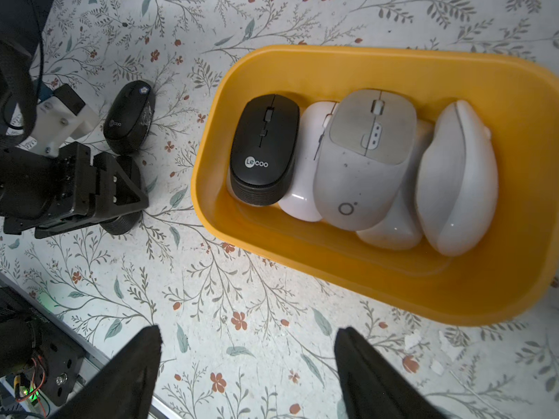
[INFO] depth gap the spot at pixel <5, 383> vs the spot at pixel <375, 76>: 73 mm
[INFO] the spot at pixel <161, 313> vs the spot at pixel <372, 144> farther: the spot at pixel <161, 313>
[INFO] camera range to the spot at pixel <332, 54>: 193 mm
[INFO] the spot at pixel <342, 44> z-depth: 265 mm
[INFO] viewer distance to the spot at pixel <253, 131>: 210 mm
[INFO] 3D distance between the spot at pixel <5, 383> and the spot at pixel <332, 54>: 534 mm
